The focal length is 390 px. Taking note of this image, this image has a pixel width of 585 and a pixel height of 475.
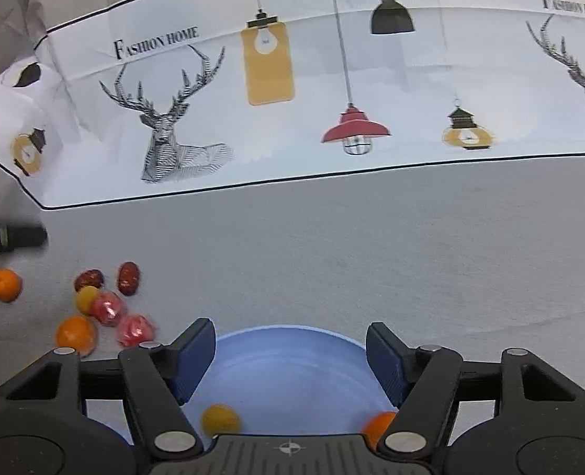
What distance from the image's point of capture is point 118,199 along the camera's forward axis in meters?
0.461

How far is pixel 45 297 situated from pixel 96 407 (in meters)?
0.172

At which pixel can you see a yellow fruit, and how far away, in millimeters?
[221,419], 233 millimeters

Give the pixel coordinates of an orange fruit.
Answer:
[381, 427]

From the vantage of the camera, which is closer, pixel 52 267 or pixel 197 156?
pixel 52 267

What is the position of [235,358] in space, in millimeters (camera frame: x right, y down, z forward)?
(-41, 87, 273)

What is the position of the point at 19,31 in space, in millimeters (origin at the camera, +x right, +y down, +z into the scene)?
(-523, -396, 537)

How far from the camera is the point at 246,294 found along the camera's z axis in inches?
13.05

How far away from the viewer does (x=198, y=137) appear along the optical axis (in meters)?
0.495

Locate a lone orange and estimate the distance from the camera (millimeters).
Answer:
[5, 285], 357 millimeters

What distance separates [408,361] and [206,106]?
473 millimetres

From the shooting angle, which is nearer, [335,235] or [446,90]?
[335,235]

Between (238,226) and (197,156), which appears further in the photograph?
(197,156)

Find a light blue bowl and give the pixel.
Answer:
(294, 378)

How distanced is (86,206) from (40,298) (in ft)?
0.477

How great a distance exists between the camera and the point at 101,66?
0.490m

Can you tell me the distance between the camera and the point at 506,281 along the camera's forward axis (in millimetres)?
290

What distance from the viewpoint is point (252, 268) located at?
0.351 meters

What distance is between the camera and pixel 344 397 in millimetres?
247

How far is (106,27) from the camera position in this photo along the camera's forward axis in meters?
0.465

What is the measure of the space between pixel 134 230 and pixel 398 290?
0.946 feet
